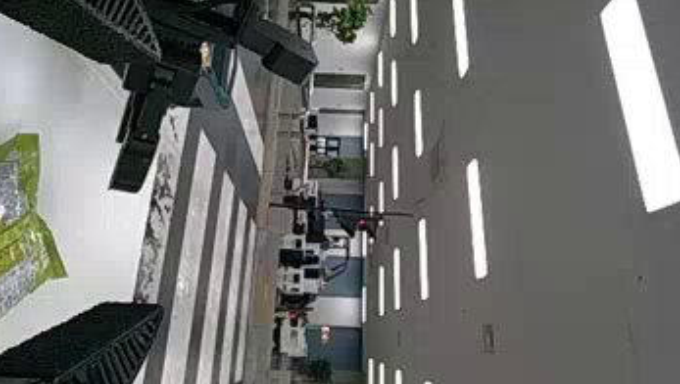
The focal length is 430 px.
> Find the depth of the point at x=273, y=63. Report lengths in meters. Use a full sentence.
Looking through the camera, the point at x=273, y=63 is about 0.380 m away.
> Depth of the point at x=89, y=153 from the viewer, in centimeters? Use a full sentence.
The camera is separated from the point at x=89, y=153 by 58.3 cm.
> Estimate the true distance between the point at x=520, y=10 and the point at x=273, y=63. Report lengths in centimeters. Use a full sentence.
A straight line from the point at x=520, y=10 to the point at x=273, y=63 would be 409.1 cm long.
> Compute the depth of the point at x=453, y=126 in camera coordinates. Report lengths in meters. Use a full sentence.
Along the camera's viewing axis, the point at x=453, y=126 is 5.586 m out.
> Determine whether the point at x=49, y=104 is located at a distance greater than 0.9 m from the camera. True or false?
false
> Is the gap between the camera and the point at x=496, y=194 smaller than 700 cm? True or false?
true
